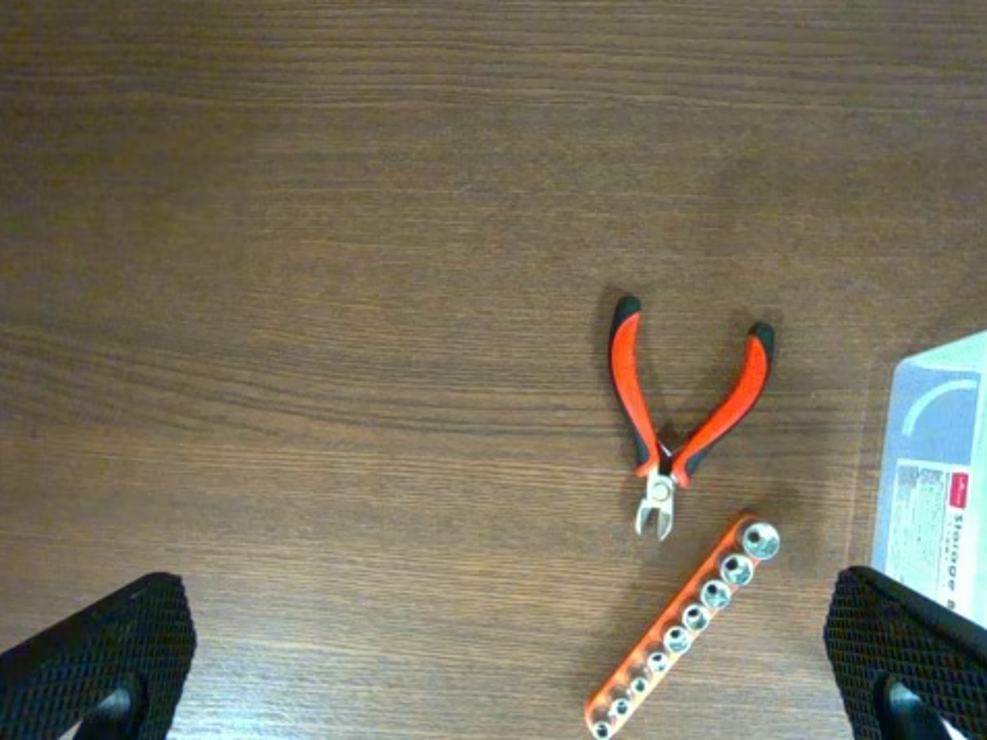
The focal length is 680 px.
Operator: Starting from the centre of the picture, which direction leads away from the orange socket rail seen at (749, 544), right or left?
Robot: left
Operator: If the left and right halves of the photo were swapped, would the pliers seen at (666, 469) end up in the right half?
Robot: no
